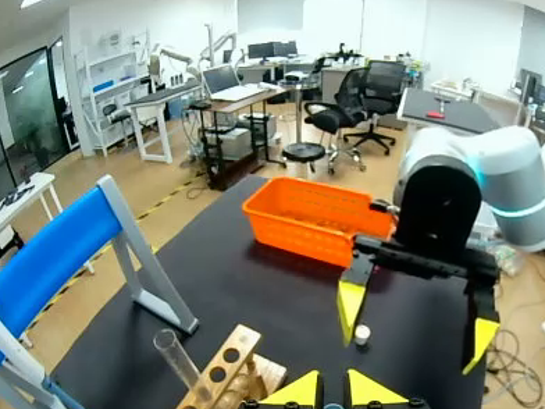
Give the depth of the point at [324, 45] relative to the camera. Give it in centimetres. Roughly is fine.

481 cm

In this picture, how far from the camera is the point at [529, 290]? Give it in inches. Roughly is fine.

49 in

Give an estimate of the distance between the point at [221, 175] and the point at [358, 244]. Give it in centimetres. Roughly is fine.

235 cm

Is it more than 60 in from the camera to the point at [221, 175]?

yep

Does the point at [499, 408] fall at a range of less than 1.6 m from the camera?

yep

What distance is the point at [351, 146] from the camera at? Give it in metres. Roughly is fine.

2.95 m

